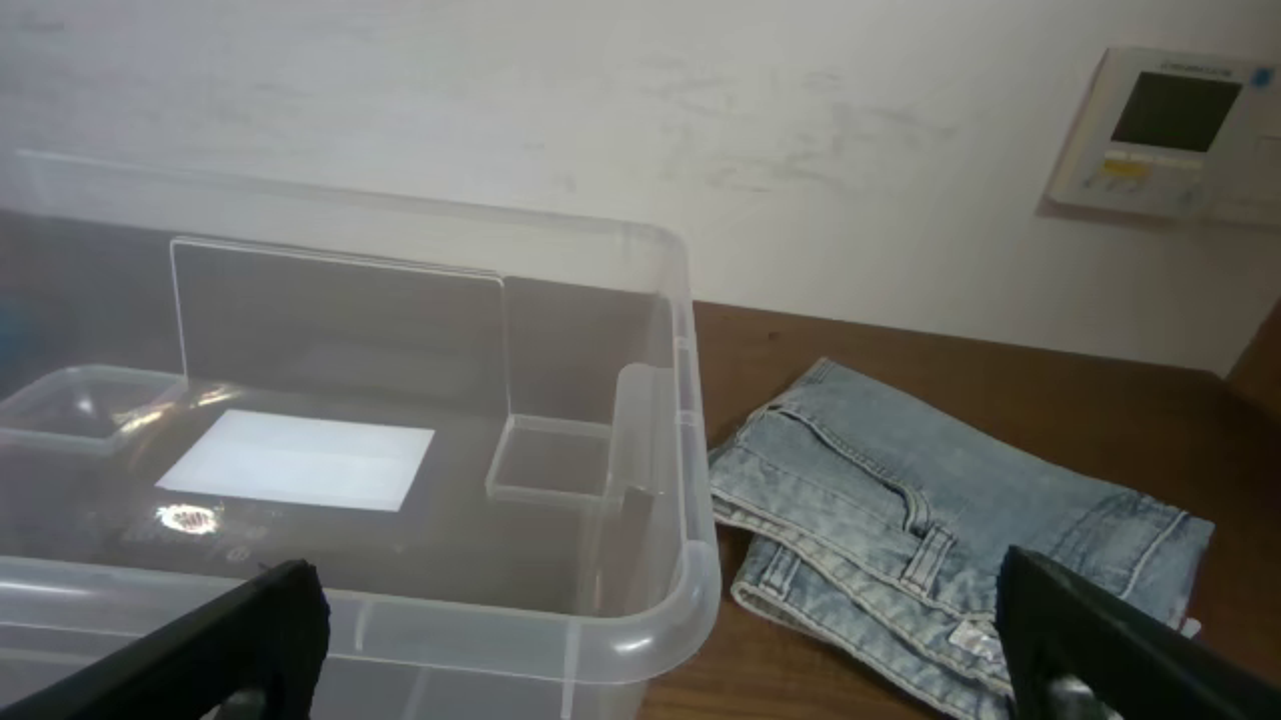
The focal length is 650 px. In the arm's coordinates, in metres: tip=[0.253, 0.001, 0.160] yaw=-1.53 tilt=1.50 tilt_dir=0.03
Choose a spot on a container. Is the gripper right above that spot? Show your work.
Container: pixel (353, 381)
Spot straight below the gripper: below the picture
Offset right in the picture ≈ -0.162 m
Offset up in the picture ≈ 0.283 m
Picture right, in the arm's axes = (cos(yaw), sin(yaw)) = (cos(-1.53), sin(-1.53)) = (0.041, -0.999)
Picture up, in the arm's axes = (-sin(yaw), cos(yaw)) = (0.999, 0.041)
Move = offset right * picture right + offset up * picture up = -0.162 * (0.041, -0.999) + 0.283 * (0.999, 0.041) = (0.276, 0.173) m
Target = tip + move = (0.253, 0.001) + (0.276, 0.173) = (0.529, 0.174) m
Distance to move = sqrt(0.276^2 + 0.173^2) = 0.326 m
Lined up (within 0.02 m)? 0.326 >= 0.02, so no
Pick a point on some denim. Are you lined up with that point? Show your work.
Denim: pixel (887, 501)
Spot straight below the gripper: below the picture
Offset right in the picture ≈ 0.153 m
Offset up in the picture ≈ 0.203 m
Picture right, in the arm's axes = (cos(yaw), sin(yaw)) = (cos(-1.53), sin(-1.53)) = (0.041, -0.999)
Picture up, in the arm's axes = (-sin(yaw), cos(yaw)) = (0.999, 0.041)
Move = offset right * picture right + offset up * picture up = 0.153 * (0.041, -0.999) + 0.203 * (0.999, 0.041) = (0.209, -0.145) m
Target = tip + move = (0.253, 0.001) + (0.209, -0.145) = (0.462, -0.144) m
Distance to move = sqrt(0.209^2 + (-0.145)^2) = 0.254 m
Lined up (within 0.02 m)? 0.254 >= 0.02, so no
